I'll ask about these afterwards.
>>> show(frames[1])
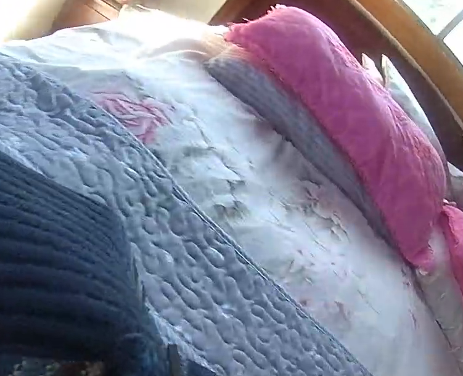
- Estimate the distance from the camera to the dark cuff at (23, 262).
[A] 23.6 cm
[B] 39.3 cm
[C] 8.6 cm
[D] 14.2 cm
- C
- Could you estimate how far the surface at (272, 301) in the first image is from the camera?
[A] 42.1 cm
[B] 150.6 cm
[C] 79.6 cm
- A
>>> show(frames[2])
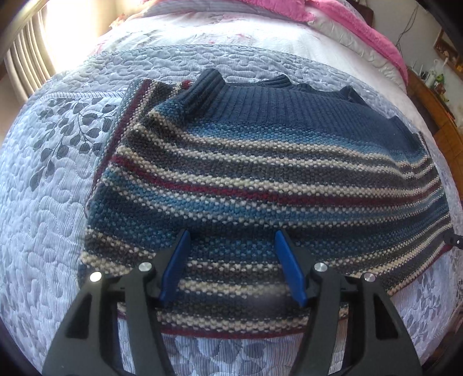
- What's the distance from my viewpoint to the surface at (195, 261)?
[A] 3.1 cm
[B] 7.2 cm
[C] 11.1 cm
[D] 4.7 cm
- C
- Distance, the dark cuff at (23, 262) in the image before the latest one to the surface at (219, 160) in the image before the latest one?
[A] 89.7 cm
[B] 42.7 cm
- B
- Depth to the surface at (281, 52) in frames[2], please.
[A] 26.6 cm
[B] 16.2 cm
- A
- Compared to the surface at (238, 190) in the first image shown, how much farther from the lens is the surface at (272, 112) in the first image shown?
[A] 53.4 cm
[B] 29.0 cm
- B
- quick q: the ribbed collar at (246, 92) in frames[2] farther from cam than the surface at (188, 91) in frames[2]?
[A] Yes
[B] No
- A
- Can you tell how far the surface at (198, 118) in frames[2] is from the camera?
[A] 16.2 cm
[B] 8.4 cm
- A
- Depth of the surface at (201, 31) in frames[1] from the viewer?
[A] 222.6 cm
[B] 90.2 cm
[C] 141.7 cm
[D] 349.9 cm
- B
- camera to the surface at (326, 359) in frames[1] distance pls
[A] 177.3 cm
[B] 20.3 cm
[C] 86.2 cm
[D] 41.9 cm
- D
